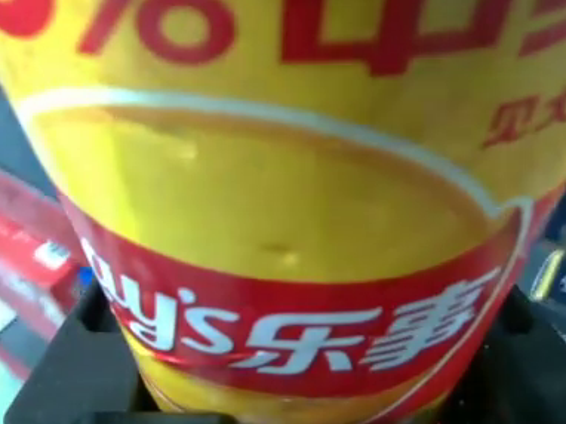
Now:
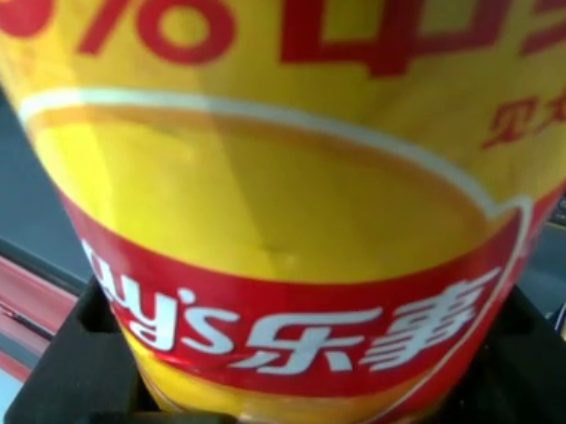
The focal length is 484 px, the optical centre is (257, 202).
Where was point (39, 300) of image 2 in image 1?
hidden
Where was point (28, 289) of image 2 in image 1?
hidden
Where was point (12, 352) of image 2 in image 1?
hidden
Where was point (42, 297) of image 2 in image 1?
hidden
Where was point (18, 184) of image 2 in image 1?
hidden
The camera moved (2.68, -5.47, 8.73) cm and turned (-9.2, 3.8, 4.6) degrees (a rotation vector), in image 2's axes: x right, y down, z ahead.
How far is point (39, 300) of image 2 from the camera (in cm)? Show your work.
Match in image 1: hidden, so can't triangulate
Depth ≈ 33.1 cm
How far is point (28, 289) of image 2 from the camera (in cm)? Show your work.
Match in image 1: hidden, so can't triangulate
Depth ≈ 33.3 cm
